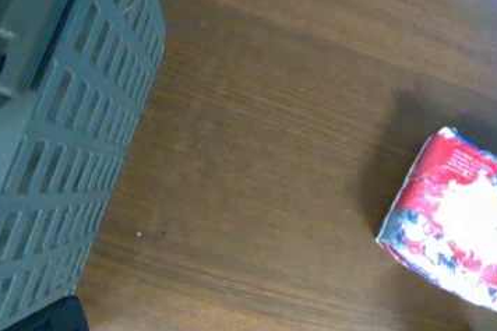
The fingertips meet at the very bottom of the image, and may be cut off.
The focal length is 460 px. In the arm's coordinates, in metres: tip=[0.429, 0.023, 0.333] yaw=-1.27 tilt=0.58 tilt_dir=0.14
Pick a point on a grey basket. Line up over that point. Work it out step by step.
Grey basket: at (16, 20)
Spot straight below the gripper: (277, 235)
Offset right in the picture: about -0.104 m
Offset up in the picture: about 0.093 m
Picture right, in the arm's axes = (cos(yaw), sin(yaw)) = (cos(-1.27), sin(-1.27)) = (0.296, -0.955)
Picture up, in the arm's axes = (-sin(yaw), cos(yaw)) = (0.955, 0.296)
Move = offset right * picture right + offset up * picture up = -0.104 * (0.296, -0.955) + 0.093 * (0.955, 0.296) = (0.058, 0.127) m
Goal = tip + move = (0.429, 0.023) + (0.058, 0.127) = (0.487, 0.150) m
Distance to move = sqrt(0.058^2 + 0.127^2) = 0.140 m
Lined up to begin with (within 0.02 m)? 0.140 >= 0.02, so no
